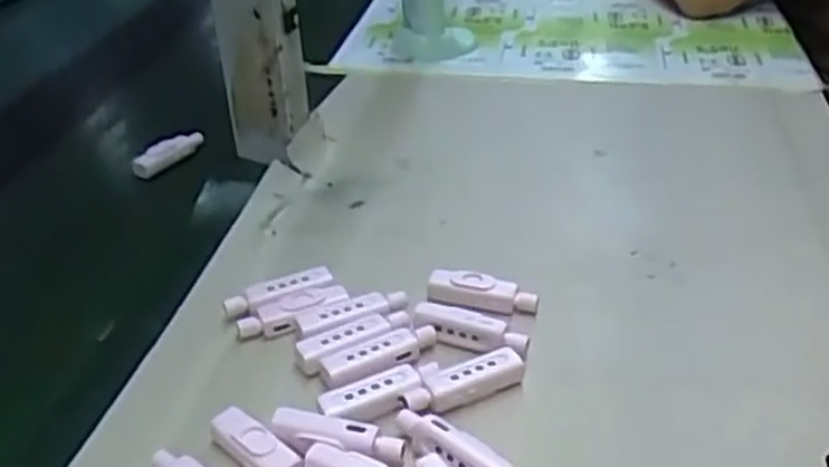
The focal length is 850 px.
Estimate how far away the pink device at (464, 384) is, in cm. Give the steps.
Opposite edges: (405, 404), (523, 361)
True size ~ 5.5 cm
Apparent size = sqrt((523 - 405)**2 + (404 - 361)**2) = 126 px
Distance from the camera = focal length * true size / apparent size = 850 * 5.5 / 126 = 37.1 cm
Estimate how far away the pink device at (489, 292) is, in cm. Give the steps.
Opposite edges: (427, 281), (538, 302)
True size ~ 5.7 cm
Apparent size = sqrt((538 - 427)**2 + (302 - 281)**2) = 113 px
Distance from the camera = focal length * true size / apparent size = 850 * 5.7 / 113 = 42.9 cm
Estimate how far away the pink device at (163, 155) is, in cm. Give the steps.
Opposite edges: (133, 172), (202, 133)
True size ~ 5.5 cm
Apparent size = sqrt((202 - 133)**2 + (172 - 133)**2) = 79 px
Distance from the camera = focal length * true size / apparent size = 850 * 5.5 / 79 = 59.2 cm
